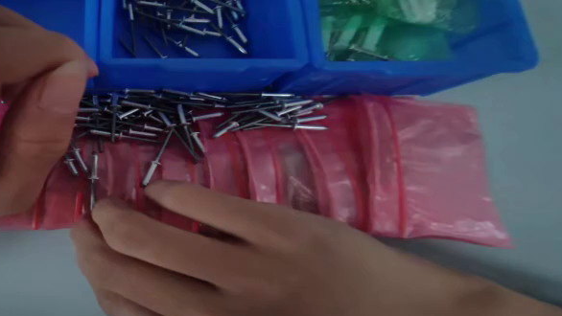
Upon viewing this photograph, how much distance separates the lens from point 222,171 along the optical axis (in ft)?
0.562

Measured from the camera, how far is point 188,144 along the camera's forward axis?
16.8 centimetres

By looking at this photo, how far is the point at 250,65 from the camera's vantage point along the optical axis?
15.1cm

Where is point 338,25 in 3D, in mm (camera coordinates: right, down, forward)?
(27, -93, 194)

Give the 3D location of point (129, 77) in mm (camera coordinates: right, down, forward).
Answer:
(-78, -63, 158)

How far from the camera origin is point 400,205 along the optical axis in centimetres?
20.4

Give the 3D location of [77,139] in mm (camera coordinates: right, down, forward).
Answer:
(-102, -13, 141)

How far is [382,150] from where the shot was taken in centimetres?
20.7

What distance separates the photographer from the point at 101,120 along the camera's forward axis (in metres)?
0.148

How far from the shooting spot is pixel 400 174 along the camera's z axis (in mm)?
210

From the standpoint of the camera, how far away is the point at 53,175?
12.5cm

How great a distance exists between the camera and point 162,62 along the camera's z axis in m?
0.133
